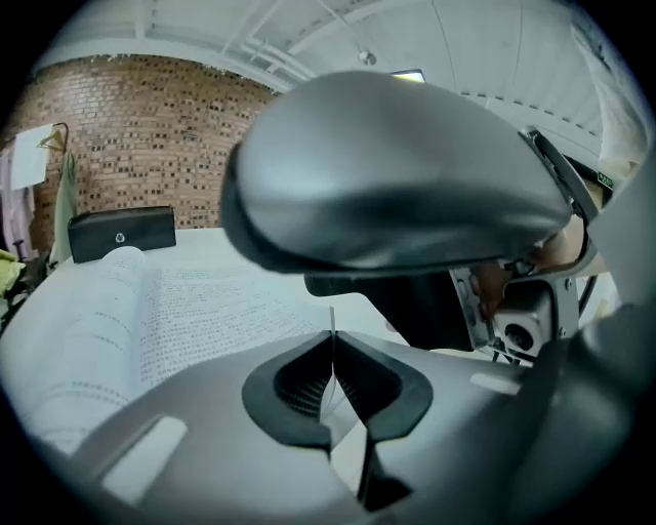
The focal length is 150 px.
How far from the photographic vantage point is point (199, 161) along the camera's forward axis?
124.7 centimetres

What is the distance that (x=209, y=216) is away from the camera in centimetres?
157.3

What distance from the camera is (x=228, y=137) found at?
135.7 centimetres

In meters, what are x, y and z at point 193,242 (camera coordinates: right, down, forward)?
(-0.327, -0.036, 0.298)

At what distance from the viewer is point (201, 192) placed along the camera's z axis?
4.592 ft

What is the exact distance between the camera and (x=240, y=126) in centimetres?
139.0

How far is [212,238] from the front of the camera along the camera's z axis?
35.8 centimetres

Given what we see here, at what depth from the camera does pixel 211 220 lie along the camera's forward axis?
160.8 cm

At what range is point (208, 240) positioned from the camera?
13.22 inches

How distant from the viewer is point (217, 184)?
1.506m
